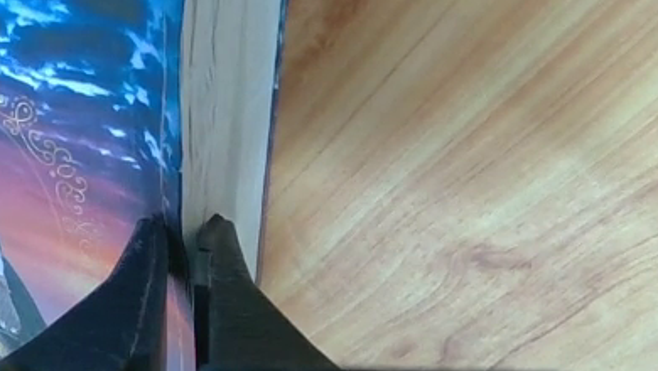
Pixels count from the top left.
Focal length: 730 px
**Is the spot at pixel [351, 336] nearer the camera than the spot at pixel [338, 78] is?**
no

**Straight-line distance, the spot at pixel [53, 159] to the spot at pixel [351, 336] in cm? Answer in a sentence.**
The vector from the spot at pixel [53, 159] to the spot at pixel [351, 336] has a length of 8.4 cm.

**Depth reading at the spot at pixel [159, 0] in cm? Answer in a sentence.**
The camera is separated from the spot at pixel [159, 0] by 11.3 cm.

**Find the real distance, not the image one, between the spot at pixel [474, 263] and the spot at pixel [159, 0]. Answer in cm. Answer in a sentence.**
The segment joining the spot at pixel [474, 263] and the spot at pixel [159, 0] has a length of 8.4 cm.

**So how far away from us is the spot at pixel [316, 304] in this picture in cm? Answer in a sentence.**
From the lens, the spot at pixel [316, 304] is about 17.9 cm away.

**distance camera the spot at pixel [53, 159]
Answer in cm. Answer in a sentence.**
The estimated depth of the spot at pixel [53, 159] from the camera is 14.1 cm.

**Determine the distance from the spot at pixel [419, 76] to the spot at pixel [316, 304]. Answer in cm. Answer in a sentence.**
The 3D distance between the spot at pixel [419, 76] and the spot at pixel [316, 304] comes to 6.8 cm.

